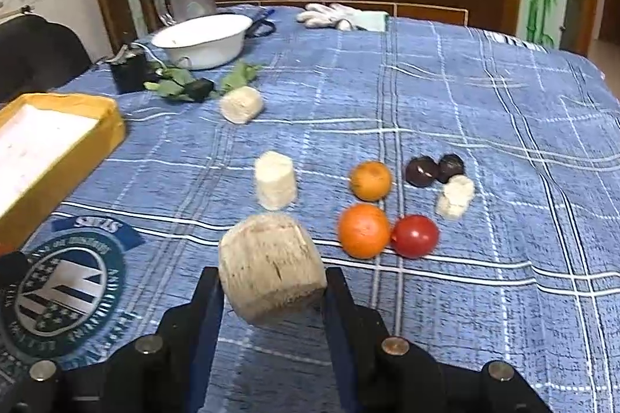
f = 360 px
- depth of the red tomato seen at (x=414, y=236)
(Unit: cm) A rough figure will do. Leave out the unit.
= 21
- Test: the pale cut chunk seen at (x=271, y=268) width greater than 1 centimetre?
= yes
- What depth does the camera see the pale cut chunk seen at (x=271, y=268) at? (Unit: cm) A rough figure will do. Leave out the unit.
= 10
